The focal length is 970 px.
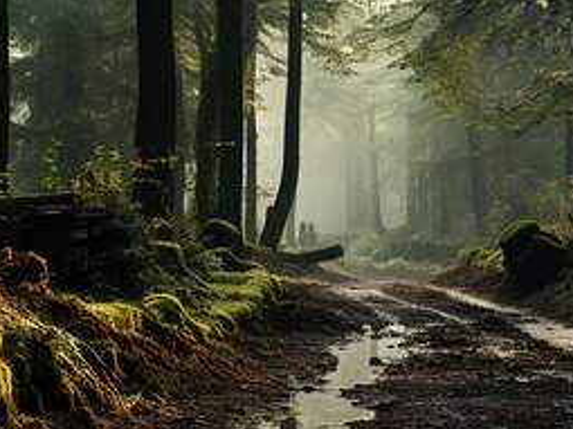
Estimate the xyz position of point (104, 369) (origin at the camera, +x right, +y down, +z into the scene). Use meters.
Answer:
(-1.50, 1.28, 7.92)

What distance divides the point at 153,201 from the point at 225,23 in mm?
7469

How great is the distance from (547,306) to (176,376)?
35.1 feet

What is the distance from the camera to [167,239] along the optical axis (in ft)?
48.1

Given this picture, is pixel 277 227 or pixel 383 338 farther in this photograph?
pixel 277 227

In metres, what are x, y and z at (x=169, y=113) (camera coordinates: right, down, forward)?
(-1.86, -1.60, 15.45)

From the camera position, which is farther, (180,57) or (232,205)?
(180,57)

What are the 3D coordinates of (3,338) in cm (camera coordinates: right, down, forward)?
(-200, 87, 676)

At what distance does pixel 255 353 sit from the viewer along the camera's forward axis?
38.7ft

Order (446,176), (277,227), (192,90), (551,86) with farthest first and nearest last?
(446,176) > (192,90) > (277,227) > (551,86)

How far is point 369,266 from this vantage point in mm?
50998

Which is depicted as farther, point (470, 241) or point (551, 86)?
point (470, 241)

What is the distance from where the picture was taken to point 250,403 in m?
8.82

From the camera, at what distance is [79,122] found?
1234 inches

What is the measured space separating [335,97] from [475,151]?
3641 centimetres

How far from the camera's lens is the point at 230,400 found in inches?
346

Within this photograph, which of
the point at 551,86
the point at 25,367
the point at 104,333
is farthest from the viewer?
the point at 551,86

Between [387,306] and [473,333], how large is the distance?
5411 millimetres

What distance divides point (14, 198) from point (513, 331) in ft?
26.7

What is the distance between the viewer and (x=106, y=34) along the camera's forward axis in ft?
108

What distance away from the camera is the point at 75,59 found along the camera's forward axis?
108 feet

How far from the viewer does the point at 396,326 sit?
16454 millimetres

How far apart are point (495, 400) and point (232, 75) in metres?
14.3
